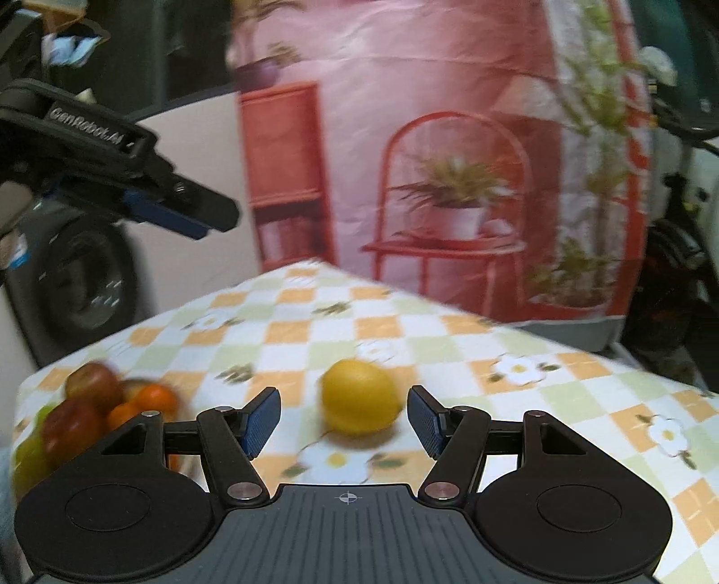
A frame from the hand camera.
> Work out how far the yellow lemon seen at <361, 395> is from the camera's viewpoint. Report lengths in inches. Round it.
Around 9 inches.
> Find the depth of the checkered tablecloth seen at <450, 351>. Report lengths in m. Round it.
I'd say 0.34 meters.
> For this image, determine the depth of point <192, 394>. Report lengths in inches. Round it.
About 12 inches.
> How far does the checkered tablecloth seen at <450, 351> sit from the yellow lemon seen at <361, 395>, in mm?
About 156 millimeters apart.
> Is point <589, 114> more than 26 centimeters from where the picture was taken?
yes
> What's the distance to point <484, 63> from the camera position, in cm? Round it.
About 60 centimeters.
